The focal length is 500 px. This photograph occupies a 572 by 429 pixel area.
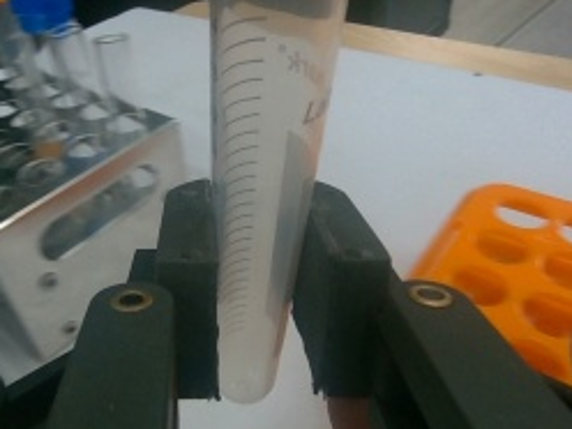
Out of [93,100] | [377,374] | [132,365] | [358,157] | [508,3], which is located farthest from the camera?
[508,3]

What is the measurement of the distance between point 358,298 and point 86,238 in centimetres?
16.2

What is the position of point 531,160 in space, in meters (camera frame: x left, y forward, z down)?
(-0.141, 0.314, -0.031)

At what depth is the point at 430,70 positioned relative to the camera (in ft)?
1.355

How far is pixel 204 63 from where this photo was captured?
0.451m

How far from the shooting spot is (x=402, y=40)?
1.692 ft

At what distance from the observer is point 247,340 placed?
0.299 feet

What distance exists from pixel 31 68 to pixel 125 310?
0.769ft

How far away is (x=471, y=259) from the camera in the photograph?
0.608 ft

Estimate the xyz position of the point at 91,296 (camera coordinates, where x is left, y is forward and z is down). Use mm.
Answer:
(89, 218, 37)

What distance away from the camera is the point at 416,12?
5.787 feet

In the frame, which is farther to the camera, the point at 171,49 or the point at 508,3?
the point at 508,3

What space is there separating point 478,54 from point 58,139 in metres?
0.395

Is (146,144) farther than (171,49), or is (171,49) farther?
(171,49)

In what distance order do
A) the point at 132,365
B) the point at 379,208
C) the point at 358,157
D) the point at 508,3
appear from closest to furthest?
1. the point at 132,365
2. the point at 379,208
3. the point at 358,157
4. the point at 508,3

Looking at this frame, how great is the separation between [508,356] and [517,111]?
32.9 cm

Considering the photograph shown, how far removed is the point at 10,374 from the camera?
20.5cm

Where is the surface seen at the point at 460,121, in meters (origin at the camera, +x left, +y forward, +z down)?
(-0.113, 0.353, -0.062)

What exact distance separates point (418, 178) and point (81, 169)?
0.634 ft

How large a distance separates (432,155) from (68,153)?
0.710 ft

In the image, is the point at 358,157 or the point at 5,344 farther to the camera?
the point at 358,157

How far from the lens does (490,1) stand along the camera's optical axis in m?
2.492

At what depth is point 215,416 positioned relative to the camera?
0.630 ft
